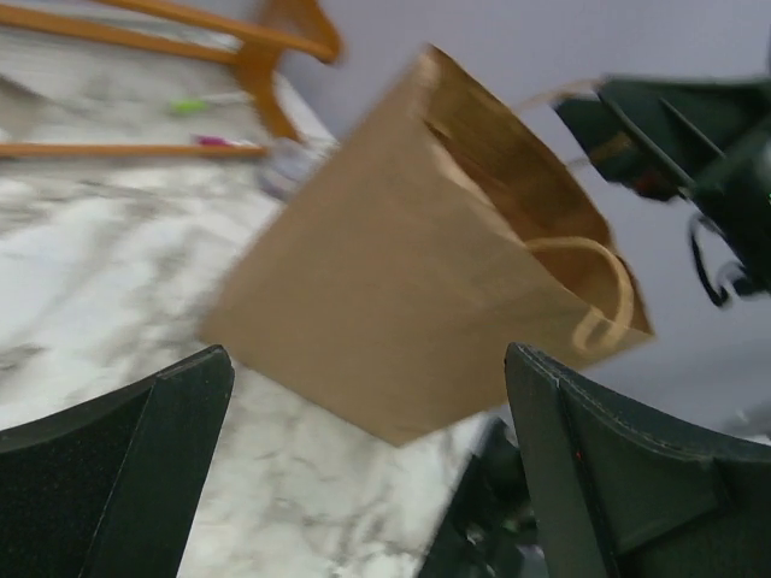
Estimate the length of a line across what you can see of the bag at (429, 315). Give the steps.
Physical size ≈ 32.4 cm
Edges: (341, 417), (562, 164)
Size in pixels = √((562 − 341)² + (417 − 164)²) = 336 px
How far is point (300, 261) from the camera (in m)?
0.340
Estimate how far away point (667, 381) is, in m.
0.755
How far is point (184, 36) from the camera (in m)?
0.650
